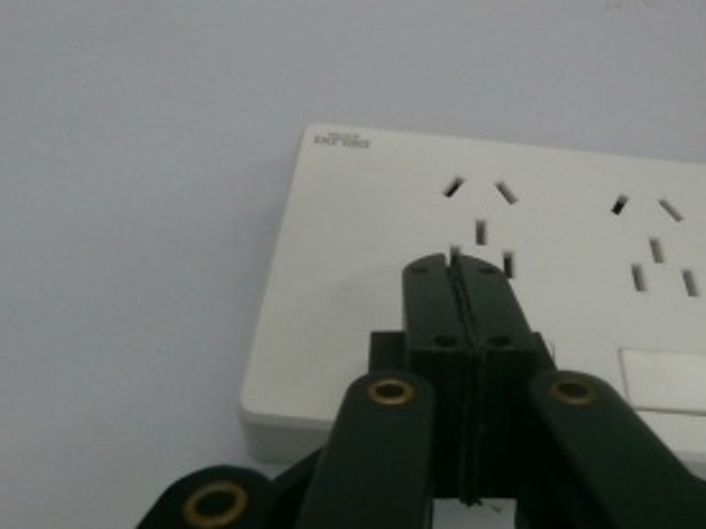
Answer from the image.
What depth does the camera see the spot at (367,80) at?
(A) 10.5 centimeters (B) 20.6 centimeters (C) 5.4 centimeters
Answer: (B) 20.6 centimeters
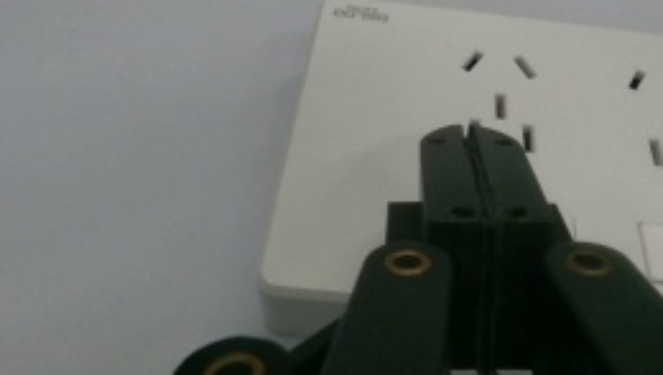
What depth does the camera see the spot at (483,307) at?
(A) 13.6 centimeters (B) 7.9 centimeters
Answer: (B) 7.9 centimeters
